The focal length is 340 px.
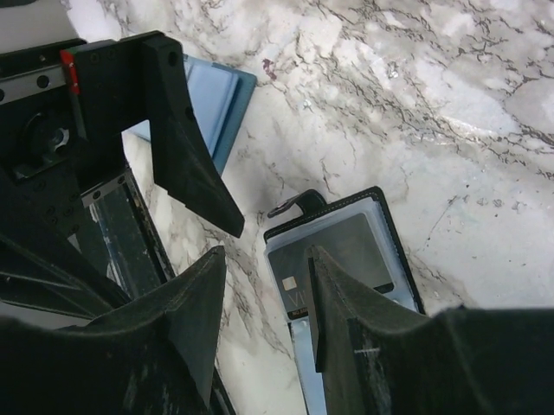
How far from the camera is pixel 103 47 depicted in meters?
0.166

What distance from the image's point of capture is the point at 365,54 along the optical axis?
24.7 centimetres

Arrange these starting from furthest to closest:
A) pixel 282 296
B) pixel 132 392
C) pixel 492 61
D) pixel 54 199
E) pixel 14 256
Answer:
pixel 282 296, pixel 492 61, pixel 54 199, pixel 14 256, pixel 132 392

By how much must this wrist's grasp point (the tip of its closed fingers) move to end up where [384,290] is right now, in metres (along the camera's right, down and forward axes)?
(0.073, 0.032, 0.067)

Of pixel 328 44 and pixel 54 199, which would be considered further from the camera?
pixel 328 44

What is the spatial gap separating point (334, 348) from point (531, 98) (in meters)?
0.192

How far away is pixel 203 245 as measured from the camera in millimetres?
332

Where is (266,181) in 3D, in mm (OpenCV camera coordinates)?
(-12, -24, 292)

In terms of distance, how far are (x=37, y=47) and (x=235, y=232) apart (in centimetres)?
14.0

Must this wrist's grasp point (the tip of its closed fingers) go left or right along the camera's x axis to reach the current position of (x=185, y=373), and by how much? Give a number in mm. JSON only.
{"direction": "left", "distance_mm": 19}

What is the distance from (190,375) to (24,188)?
133mm

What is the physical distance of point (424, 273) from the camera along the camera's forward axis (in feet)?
0.708

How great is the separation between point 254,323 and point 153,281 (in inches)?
5.75

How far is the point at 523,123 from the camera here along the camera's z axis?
0.624 ft

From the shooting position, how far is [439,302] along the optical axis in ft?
0.689

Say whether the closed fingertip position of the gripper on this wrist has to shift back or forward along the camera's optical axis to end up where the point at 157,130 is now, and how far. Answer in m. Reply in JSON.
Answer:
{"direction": "forward", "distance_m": 0.062}

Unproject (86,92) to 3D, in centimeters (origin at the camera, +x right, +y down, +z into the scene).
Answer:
(-9.7, -5.9, 16.8)

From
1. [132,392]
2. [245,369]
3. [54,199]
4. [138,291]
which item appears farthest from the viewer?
[138,291]

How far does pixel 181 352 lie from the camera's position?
0.275 ft

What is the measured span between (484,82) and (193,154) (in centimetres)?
18.1

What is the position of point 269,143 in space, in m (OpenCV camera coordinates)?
(-0.009, -0.058, 0.293)

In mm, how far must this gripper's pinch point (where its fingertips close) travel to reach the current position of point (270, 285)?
142

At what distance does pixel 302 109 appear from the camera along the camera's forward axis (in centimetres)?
27.5

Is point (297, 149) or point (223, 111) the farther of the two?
point (223, 111)

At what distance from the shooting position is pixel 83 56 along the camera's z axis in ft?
0.520

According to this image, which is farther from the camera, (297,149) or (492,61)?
(297,149)

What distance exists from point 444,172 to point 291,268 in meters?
0.124
